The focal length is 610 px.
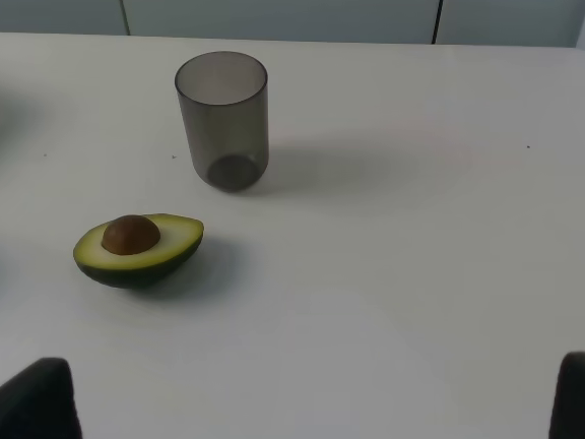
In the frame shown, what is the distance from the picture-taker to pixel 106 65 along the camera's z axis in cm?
62.6

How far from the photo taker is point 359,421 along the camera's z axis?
37.9 cm

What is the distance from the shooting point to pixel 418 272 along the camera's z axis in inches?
17.87

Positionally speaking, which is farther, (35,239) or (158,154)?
(158,154)

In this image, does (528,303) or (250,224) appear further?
(250,224)

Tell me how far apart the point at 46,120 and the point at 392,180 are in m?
0.322

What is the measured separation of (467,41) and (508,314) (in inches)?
16.94

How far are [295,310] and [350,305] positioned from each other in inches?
1.57

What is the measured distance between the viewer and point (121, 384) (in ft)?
1.301

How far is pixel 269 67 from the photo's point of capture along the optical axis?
0.625m

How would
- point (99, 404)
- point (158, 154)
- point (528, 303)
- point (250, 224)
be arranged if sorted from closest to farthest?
1. point (99, 404)
2. point (528, 303)
3. point (250, 224)
4. point (158, 154)

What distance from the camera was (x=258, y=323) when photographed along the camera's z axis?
0.426 meters

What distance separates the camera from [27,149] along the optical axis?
54.4 cm

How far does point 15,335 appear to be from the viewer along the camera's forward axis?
0.421m

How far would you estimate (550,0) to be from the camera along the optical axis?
70.1 centimetres

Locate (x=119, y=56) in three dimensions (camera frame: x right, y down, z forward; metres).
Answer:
(-0.179, -0.169, 0.637)

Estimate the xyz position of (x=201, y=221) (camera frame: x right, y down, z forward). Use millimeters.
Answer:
(-73, 1, 489)

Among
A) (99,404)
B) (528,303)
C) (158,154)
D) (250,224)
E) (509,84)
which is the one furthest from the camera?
(509,84)

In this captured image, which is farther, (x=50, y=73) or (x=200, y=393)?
(x=50, y=73)

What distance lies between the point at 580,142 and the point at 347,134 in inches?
8.08

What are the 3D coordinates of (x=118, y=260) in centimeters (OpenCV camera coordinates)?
(-11.7, 2.8, 41.2)

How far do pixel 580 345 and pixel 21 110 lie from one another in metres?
0.511

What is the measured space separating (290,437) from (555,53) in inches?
19.11
